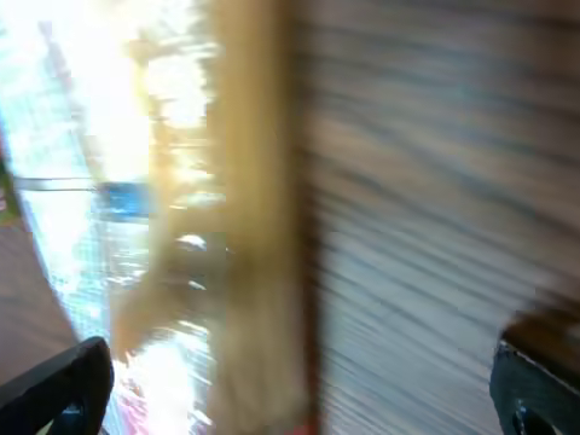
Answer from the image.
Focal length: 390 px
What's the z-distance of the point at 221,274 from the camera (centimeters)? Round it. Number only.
10

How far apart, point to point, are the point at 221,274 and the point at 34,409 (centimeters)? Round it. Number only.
5

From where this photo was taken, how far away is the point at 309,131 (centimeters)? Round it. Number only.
10

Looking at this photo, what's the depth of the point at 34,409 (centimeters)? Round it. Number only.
7

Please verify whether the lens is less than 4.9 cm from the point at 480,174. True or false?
false

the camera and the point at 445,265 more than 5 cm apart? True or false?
true

